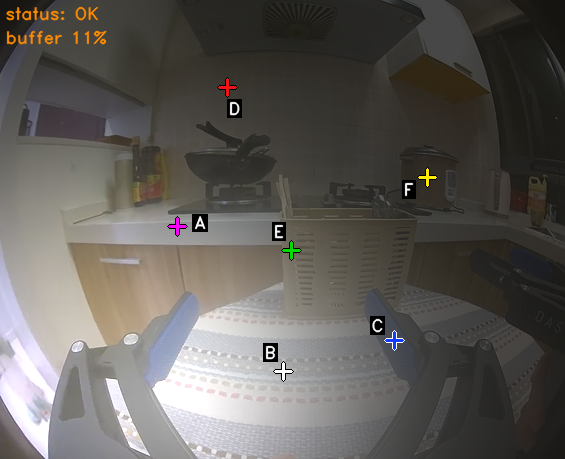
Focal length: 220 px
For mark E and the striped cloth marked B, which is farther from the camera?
mark E

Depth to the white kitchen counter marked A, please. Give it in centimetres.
40.8 cm

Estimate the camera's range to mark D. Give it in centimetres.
84.9 cm

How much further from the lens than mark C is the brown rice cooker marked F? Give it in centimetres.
61.5 cm

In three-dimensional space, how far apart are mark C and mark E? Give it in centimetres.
19.8 cm

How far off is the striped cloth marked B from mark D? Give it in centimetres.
110.3 cm

